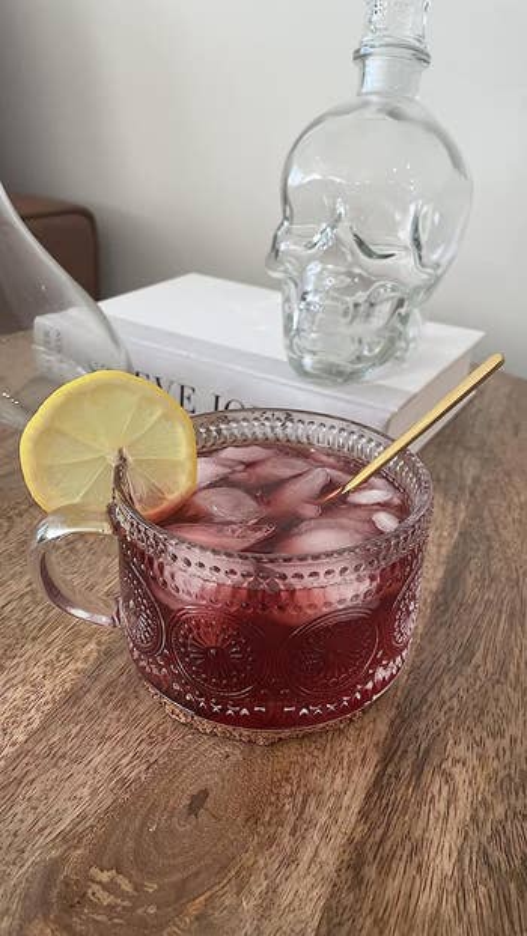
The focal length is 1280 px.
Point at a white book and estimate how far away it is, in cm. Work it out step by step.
Pixel: (252, 355)
Edges: (38, 319), (453, 385)
Span in the image = sqrt((453 - 38)^2 + (385 - 319)^2) = 420 px
Physical span: about 22.4 cm
Depth = focal length * physical span / span in the image = 1280 * 22.4 / 420 = 68.3 cm
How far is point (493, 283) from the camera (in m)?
0.90
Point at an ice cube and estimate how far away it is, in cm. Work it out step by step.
Pixel: (223, 534)
Edges: (166, 528), (270, 534)
Span in the image = sqrt((270 - 166)^2 + (534 - 528)^2) = 104 px
Physical span: about 3.5 cm
Depth = focal length * physical span / span in the image = 1280 * 3.5 / 104 = 43.1 cm
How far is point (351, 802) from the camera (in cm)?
41.0
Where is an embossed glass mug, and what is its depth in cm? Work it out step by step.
Pixel: (256, 602)
Edges: (54, 602), (419, 590)
Span in the image = sqrt((419 - 54)^2 + (602 - 590)^2) = 365 px
Physical span: about 11.9 cm
Depth = focal length * physical span / span in the image = 1280 * 11.9 / 365 = 41.7 cm
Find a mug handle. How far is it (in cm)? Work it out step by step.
Pixel: (51, 569)
Edges: (57, 512), (86, 620)
Span in the image = sqrt((86 - 57)^2 + (620 - 512)^2) = 112 px
Physical span: about 3.9 cm
Depth = focal length * physical span / span in the image = 1280 * 3.9 / 112 = 44.6 cm
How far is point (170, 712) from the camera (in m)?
0.44
